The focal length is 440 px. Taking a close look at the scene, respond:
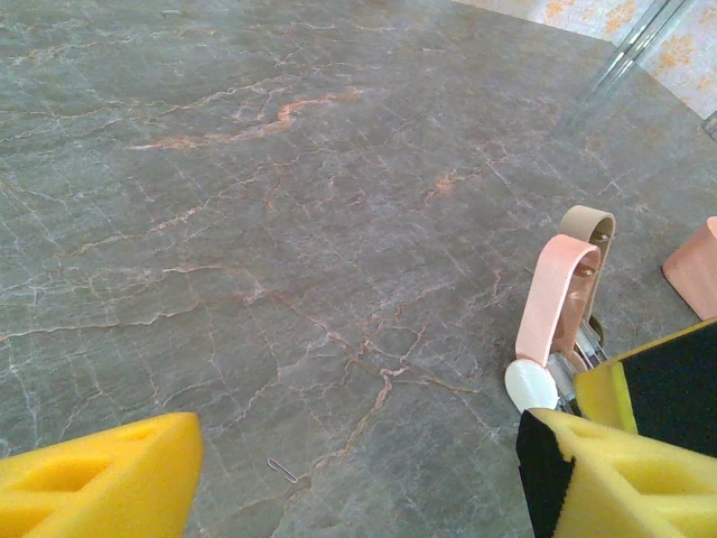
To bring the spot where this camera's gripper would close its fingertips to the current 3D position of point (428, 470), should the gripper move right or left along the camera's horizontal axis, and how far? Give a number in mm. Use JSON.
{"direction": "right", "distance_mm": 28}

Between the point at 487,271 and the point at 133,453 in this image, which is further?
the point at 487,271

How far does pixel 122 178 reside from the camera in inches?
8.17

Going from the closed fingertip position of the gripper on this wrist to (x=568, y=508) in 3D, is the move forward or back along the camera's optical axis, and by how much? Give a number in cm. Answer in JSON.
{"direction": "back", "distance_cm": 2.2}

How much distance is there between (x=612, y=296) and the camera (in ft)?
0.928

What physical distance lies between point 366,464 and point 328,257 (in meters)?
0.099

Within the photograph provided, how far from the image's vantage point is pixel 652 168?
1.455 feet

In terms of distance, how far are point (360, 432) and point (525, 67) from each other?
48.3 centimetres

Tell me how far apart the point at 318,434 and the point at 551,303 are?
0.107 metres

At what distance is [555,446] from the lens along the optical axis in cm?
7.6

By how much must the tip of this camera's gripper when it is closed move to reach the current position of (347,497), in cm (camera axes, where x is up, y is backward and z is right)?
(-4.5, -6.1, -0.3)

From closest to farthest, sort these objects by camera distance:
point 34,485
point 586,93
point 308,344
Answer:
point 34,485 → point 308,344 → point 586,93

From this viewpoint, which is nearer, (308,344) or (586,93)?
(308,344)

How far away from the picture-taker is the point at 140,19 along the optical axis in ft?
0.967

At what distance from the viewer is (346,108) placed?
1.030ft

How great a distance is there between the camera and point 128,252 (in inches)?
7.26

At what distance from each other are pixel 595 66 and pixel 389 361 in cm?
61.0

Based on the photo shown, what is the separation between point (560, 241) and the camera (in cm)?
18.5

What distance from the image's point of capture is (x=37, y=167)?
0.638ft

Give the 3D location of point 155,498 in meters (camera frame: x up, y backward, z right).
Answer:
(-0.040, -0.076, -0.035)

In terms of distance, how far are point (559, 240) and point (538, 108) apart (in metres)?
0.310

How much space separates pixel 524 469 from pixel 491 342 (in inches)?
5.43

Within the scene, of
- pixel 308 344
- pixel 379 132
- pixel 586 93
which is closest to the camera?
pixel 308 344

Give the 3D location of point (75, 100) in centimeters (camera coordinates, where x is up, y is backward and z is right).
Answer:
(8.9, -22.8, -14.5)

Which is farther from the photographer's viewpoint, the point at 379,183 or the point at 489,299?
the point at 379,183

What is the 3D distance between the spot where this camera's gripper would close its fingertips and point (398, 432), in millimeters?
90

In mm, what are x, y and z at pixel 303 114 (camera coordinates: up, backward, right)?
(102, -290, -33)
